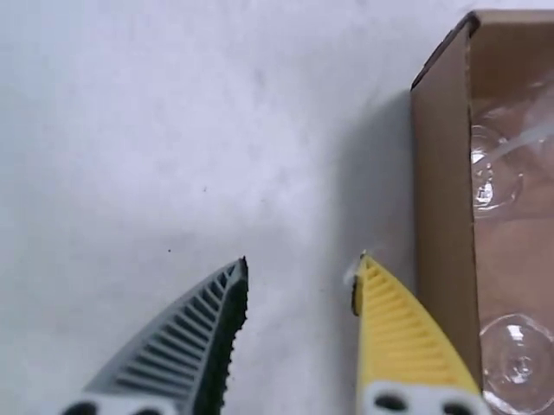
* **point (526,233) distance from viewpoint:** 164 mm.
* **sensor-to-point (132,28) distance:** 168 mm.
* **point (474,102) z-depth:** 168 mm.
